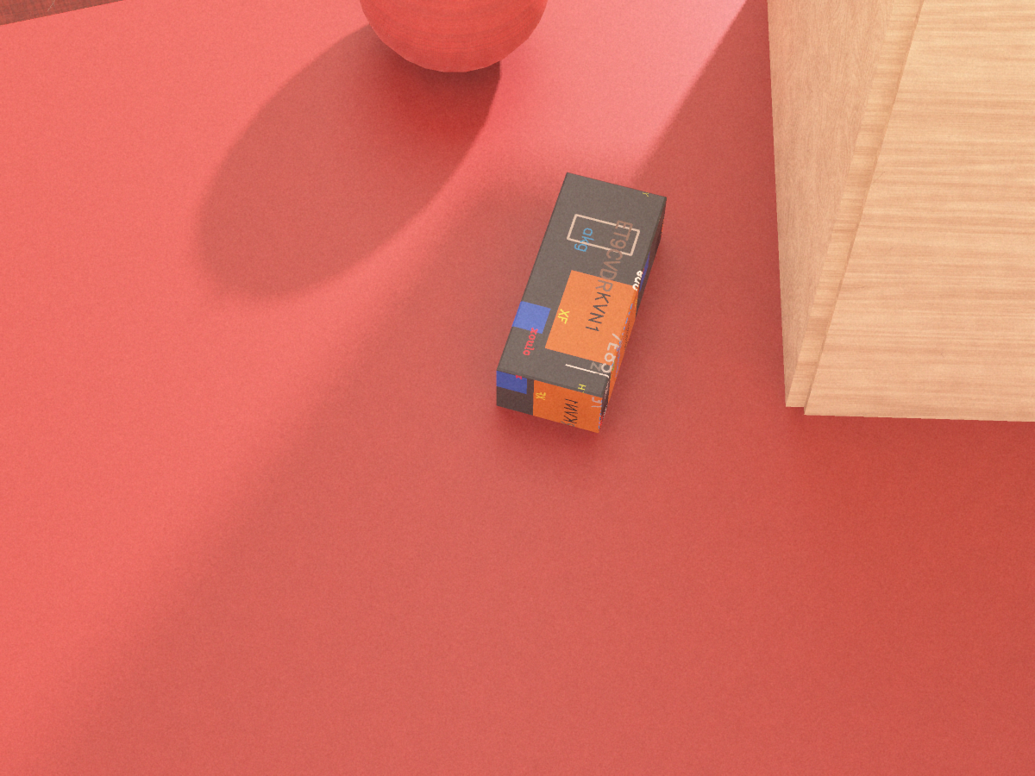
1. How wide should I open the fingers to get around the box? Round it.
~4 cm.
2. Guess the length of the box. Round it.
~10 cm.
